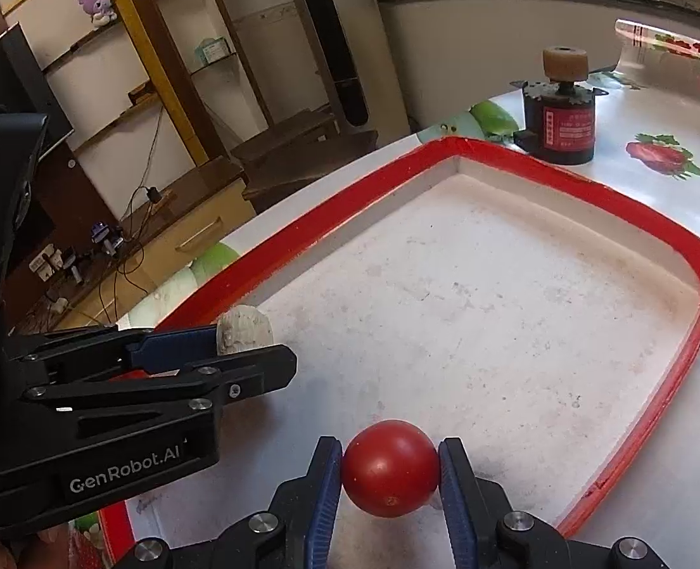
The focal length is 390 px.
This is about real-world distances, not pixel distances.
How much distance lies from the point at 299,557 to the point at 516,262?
17.9 cm

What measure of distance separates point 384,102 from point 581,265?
1.871 m

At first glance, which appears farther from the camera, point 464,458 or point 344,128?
point 344,128

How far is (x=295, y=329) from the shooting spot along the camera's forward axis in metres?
0.210

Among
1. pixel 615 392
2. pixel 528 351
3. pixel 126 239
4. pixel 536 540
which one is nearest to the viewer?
pixel 536 540

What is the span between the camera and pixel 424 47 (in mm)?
1656

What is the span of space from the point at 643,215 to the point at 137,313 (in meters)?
0.322

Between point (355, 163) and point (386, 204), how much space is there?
0.052 metres

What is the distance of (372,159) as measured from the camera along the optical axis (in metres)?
0.287

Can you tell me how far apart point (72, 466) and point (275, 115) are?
6.983 ft

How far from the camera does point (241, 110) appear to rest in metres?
1.853

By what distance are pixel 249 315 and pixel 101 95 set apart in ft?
6.361

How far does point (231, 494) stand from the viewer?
0.151m

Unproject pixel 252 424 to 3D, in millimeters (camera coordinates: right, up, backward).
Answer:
(-48, -65, -174)

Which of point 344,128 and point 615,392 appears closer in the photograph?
point 615,392

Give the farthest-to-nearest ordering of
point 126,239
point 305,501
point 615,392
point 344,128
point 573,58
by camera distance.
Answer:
point 344,128 > point 126,239 > point 573,58 > point 615,392 > point 305,501

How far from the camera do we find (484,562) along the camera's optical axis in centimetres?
6.0

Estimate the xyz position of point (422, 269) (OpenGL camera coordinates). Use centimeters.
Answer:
(4.0, 0.9, -21.3)

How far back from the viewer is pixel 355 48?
62.40 inches

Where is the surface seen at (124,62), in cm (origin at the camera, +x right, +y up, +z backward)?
(-107.1, 109.1, -139.7)

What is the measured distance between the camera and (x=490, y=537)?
2.60 inches

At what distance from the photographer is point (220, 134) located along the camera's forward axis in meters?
1.854
